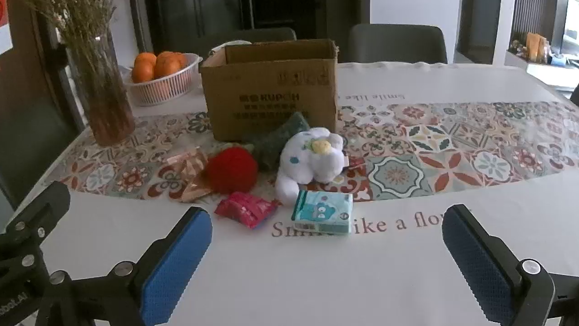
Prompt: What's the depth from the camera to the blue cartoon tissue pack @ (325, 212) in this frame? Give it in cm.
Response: Approx. 32.9 centimeters

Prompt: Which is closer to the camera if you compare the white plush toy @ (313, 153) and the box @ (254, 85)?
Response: The white plush toy

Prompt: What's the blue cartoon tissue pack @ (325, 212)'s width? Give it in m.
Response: Approx. 0.072 meters

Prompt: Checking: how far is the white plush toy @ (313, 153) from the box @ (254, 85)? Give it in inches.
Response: Approx. 6.2 inches

